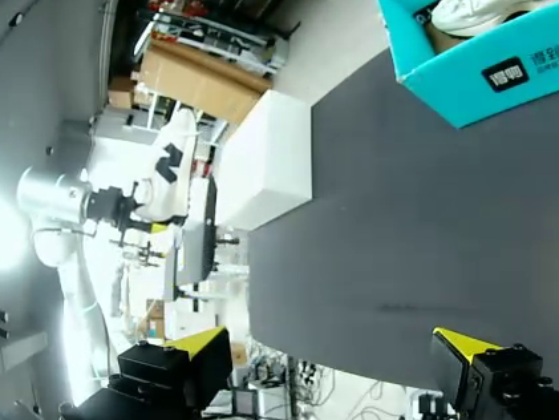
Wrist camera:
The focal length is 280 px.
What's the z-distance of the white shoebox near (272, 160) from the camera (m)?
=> 0.677 meters.
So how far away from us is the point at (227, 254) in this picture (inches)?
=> 99.2 inches.
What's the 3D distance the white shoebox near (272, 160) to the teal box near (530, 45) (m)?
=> 0.579 meters.
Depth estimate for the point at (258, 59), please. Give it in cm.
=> 332.1 centimeters.
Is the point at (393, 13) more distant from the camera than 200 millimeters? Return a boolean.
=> True
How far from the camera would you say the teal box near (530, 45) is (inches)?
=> 7.0 inches.
